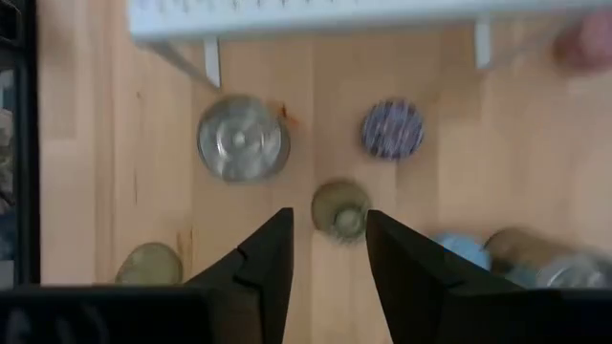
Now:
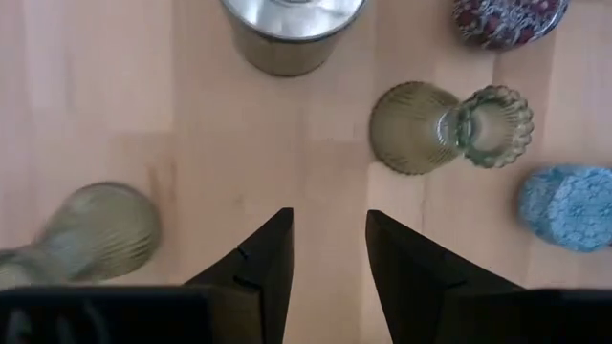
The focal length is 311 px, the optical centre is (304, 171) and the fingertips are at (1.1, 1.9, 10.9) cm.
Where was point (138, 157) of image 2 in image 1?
[171, 227]
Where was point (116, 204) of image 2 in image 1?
[157, 256]
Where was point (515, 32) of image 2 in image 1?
[390, 152]
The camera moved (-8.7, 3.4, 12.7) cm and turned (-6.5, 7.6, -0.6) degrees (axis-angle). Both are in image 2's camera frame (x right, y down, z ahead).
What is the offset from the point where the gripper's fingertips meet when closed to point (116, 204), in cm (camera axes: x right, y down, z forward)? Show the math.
Match in image 1: (157, 256)
Lens distortion: small, but the parallax is too slight for a reliable depth
Estimated depth ≈ 20.3 cm
Right of the camera = (x - centre x) · depth / focal length = (116 - 304) · 20.3 / 311 = -12.3 cm
Down from the camera = (y - centre y) · depth / focal length = (204 - 171) · 20.3 / 311 = 2.2 cm
From the fingertips = (right, down, depth) - fingertips = (-12.3, 2.2, 20.3) - (1.1, 1.9, 10.9) = (-13.4, 0.3, 9.4) cm
Between the fingers? no
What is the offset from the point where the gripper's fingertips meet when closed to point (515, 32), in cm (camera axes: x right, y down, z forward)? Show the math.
Match in image 1: (390, 152)
Lens distortion: small
With the camera's turn undone = (390, 152) rotated by (6.5, -7.6, 0.6) degrees = (348, 118)
Shift in x = 348 - 515 = -167 px
Pixels from centre = 348 - 304 = 44 px
Depth = (focal length · move right - pixels from centre · move ahead) / shift = (311 · (-8.7) - 44 · 12.7) / (-167) = (-2705.7 - 558.8) / (-167) = -3264.5 / (-167) = 19.5 cm
Right of the camera ≈ 13.4 cm
Down from the camera ≈ -8.9 cm
From the fingertips = (right, down, depth) - fingertips = (13.4, -8.9, 19.5) - (1.1, 1.9, 10.9) = (12.3, -10.8, 8.6) cm
Between the fingers? no
